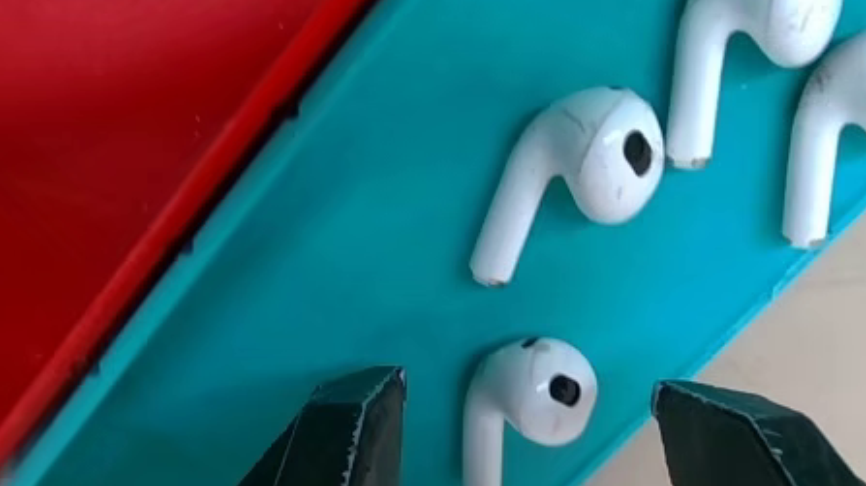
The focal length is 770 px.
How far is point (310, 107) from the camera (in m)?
0.07
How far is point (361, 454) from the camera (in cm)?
7.7
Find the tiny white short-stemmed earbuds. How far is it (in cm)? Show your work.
Location: (529, 401)
Endpoints: (461, 456), (582, 354)
Span in pixels = sqrt((582 - 461)**2 + (456 - 354)**2) = 158 px
True span ~ 2.3 cm
Distance from the camera = focal length * true span / span in pixels = 770 * 2.3 / 158 = 11.2 cm
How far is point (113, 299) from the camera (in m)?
0.07
